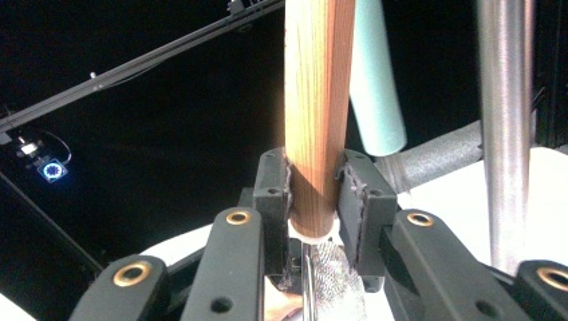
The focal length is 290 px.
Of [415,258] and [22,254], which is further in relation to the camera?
[22,254]

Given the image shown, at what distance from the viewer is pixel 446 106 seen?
1341 millimetres

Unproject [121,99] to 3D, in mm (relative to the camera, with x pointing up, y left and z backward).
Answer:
(218, 584, -1043)

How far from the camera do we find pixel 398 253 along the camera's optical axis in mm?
72

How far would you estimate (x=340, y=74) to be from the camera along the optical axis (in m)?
0.090

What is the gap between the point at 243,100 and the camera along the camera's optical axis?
1.109m

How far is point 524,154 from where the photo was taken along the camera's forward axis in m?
0.129

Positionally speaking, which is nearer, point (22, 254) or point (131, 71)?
point (131, 71)

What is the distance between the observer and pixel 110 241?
133.9cm

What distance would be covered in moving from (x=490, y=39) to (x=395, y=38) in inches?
47.47

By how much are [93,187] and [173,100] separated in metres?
0.523

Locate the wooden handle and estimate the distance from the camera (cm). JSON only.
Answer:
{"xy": [318, 100], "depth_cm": 9.1}

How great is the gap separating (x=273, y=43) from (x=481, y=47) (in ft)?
3.219

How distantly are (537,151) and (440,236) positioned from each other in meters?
0.580

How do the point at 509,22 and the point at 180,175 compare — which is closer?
the point at 509,22

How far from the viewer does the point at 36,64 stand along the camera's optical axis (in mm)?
939

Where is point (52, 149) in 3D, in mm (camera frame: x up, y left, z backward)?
(41, 875, -1096)

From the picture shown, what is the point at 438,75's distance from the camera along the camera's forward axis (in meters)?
1.267
